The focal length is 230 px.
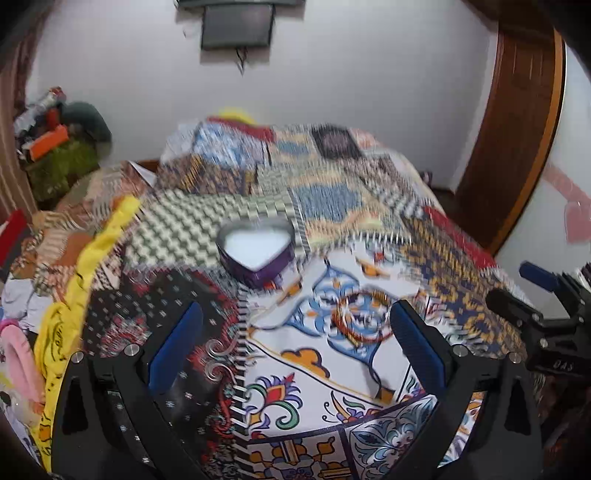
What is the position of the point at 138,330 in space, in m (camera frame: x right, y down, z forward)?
(-0.167, 0.098, 0.183)

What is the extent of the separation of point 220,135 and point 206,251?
15.90 inches

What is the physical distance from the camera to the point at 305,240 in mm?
319

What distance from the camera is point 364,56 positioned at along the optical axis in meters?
1.063

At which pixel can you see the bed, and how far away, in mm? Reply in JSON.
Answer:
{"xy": [369, 391], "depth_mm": 122}

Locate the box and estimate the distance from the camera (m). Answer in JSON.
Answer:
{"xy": [257, 252], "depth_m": 0.266}

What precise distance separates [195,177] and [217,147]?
141 mm

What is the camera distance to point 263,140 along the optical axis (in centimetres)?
68.6

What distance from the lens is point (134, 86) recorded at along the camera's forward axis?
2.971ft

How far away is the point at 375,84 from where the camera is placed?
47.58 inches

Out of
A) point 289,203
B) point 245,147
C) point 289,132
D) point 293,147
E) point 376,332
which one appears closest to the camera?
point 376,332

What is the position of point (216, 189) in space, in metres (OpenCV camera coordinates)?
(-0.166, -0.101, 0.445)

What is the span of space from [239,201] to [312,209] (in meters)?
0.141

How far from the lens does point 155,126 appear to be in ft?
3.733

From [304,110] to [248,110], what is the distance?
36.0 cm

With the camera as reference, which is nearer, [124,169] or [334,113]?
[124,169]

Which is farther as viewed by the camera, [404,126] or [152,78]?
[404,126]

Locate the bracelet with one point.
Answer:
[360,318]

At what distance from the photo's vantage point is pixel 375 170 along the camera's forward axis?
65.0 centimetres

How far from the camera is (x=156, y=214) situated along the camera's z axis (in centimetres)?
31.5
